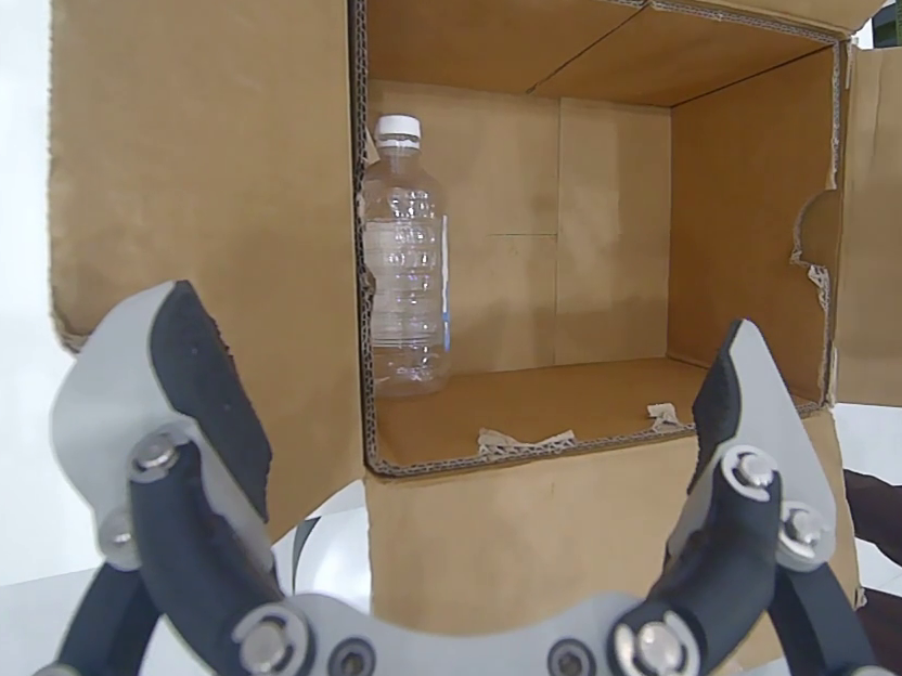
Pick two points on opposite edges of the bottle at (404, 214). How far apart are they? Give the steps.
Real size: about 18.3 cm
Endpoints: (403, 115), (408, 394)
Apparent size = sqrt((408 - 403)^2 + (394 - 115)^2) = 279 px
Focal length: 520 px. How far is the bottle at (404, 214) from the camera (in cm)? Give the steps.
Depth = focal length * real size / apparent size = 520 * 18.3 / 279 = 34.1 cm
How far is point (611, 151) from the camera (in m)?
0.44
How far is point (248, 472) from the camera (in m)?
0.09
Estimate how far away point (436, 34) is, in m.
0.30
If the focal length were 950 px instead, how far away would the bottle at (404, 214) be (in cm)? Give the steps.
Depth = focal length * real size / apparent size = 950 * 18.3 / 279 = 62.3 cm
